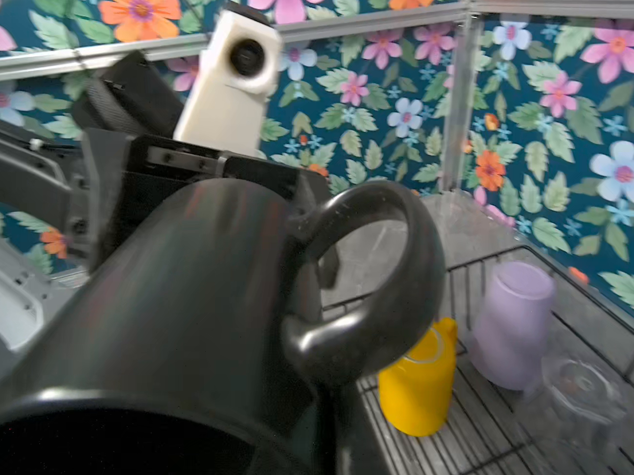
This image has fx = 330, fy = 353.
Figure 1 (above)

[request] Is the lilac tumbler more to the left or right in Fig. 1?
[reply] right
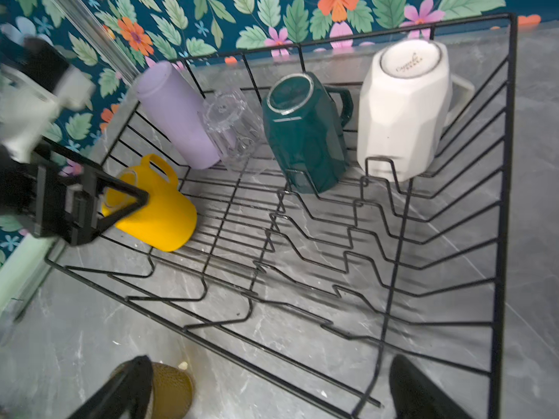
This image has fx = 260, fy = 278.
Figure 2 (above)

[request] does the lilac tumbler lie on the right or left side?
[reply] left
